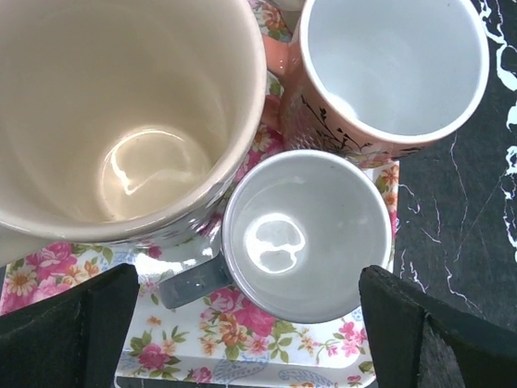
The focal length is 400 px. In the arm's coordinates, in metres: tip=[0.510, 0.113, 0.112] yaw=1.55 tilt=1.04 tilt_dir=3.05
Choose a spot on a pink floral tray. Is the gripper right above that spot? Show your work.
Pink floral tray: pixel (212, 342)
Where the gripper would land: (244, 274)
Gap right in the image ≈ -0.010 m
Gap up in the image ≈ -0.034 m
Image right, in the arm's axes = (cos(yaw), sin(yaw)) = (cos(1.55), sin(1.55)) = (0.021, 1.000)
Image up, in the arm's axes = (-sin(yaw), cos(yaw)) = (-1.000, 0.021)
Move = gap right × image right + gap up × image up = -0.010 × (0.021, 1.000) + (-0.034) × (-1.000, 0.021) = (0.034, -0.011) m
Goal = tip + move = (0.510, 0.113) + (0.034, -0.011) = (0.544, 0.102) m
Distance to move = √(0.034² + (-0.011)²) = 0.036 m
Lined up (within 0.02 m)? 0.036 ≥ 0.02, so no
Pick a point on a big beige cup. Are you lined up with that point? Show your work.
Big beige cup: pixel (79, 106)
Where the gripper would land: (244, 274)
Gap right in the image ≈ -0.066 m
Gap up in the image ≈ 0.069 m
Image right, in the arm's axes = (cos(yaw), sin(yaw)) = (cos(1.55), sin(1.55)) = (0.021, 1.000)
Image up, in the arm's axes = (-sin(yaw), cos(yaw)) = (-1.000, 0.021)
Move = gap right × image right + gap up × image up = -0.066 × (0.021, 1.000) + 0.069 × (-1.000, 0.021) = (-0.070, -0.065) m
Goal = tip + move = (0.510, 0.113) + (-0.070, -0.065) = (0.440, 0.048) m
Distance to move = √((-0.070)² + (-0.065)²) = 0.096 m
Lined up (within 0.02 m)? 0.096 ≥ 0.02, so no
